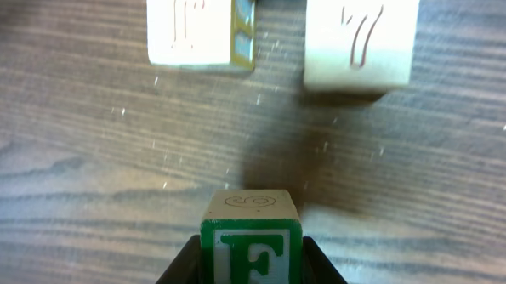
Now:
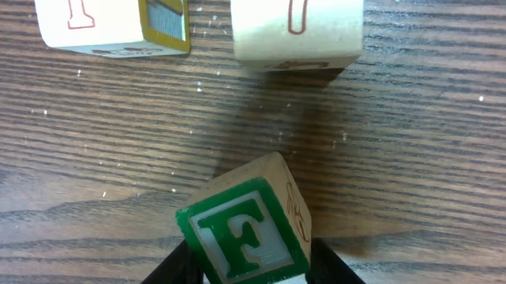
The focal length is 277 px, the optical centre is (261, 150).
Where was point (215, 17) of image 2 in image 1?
[278, 42]
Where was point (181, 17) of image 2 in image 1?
[251, 41]
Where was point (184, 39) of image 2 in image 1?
[250, 59]
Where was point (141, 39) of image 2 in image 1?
[228, 62]
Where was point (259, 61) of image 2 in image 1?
[323, 86]
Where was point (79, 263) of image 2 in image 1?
[135, 243]
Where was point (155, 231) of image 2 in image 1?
hidden
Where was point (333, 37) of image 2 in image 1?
[387, 72]
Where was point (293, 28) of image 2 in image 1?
[354, 62]
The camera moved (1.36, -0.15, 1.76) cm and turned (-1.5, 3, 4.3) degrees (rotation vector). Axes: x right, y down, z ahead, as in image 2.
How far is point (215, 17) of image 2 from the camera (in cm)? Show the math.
Same point in image 1: (278, 42)
Lens distortion: small
Without the rotation = (278, 42) rotated by (1.5, -3, -4.3) degrees = (255, 33)
Parallax in x = 255 - 215 = 40 px
Pixels from centre = 255 - 261 = -6 px
Depth = (focal length * move right - pixels from centre * move ahead) / parallax = (277 * 1.36 - (-6) * 1.76) / 40 = (376.72 - (-10.56)) / 40 = 387.28 / 40 = 9.7 cm
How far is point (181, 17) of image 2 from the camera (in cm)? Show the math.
Same point in image 1: (251, 41)
Lens distortion: small
Without the rotation = (251, 41) rotated by (1.5, -3, -4.3) degrees = (228, 34)
Parallax in x = 228 - 181 = 47 px
Pixels from centre = 228 - 261 = -33 px
Depth = (focal length * move right - pixels from centre * move ahead) / parallax = (277 * 1.36 - (-33) * 1.76) / 47 = (376.72 - (-58.08)) / 47 = 434.8 / 47 = 9.3 cm
